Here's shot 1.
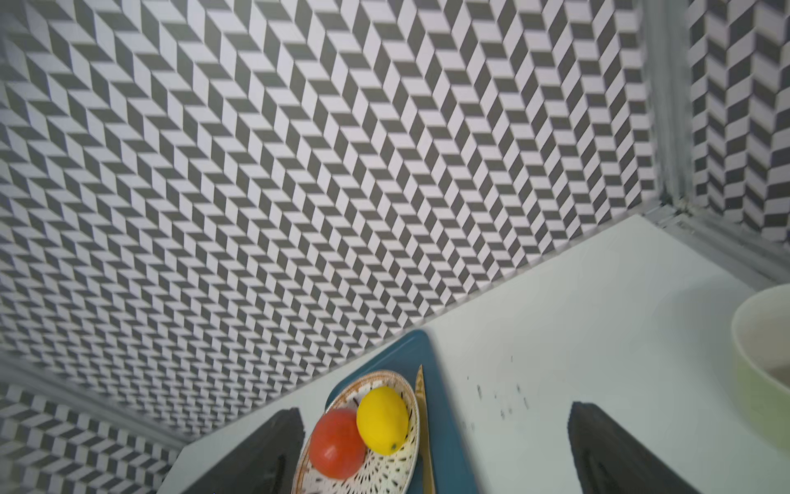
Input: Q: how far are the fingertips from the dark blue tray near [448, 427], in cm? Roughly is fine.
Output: approximately 30cm
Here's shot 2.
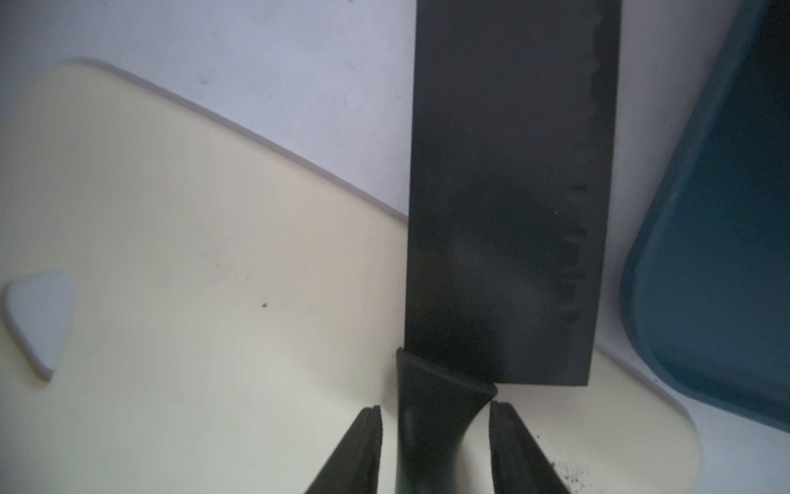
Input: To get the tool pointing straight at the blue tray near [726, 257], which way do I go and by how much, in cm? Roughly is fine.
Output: 11cm right, then 4cm up
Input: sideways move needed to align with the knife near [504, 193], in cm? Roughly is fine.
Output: 3cm right
